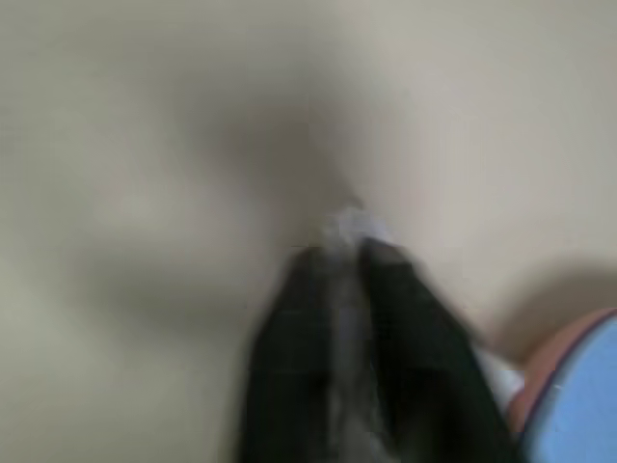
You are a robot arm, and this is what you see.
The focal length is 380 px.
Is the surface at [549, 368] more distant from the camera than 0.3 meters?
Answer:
no
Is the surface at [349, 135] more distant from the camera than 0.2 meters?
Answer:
no
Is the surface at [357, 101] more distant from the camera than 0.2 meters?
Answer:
no
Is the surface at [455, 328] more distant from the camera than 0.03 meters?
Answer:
yes
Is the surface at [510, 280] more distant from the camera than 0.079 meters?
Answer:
yes
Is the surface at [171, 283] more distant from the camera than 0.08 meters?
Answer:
yes
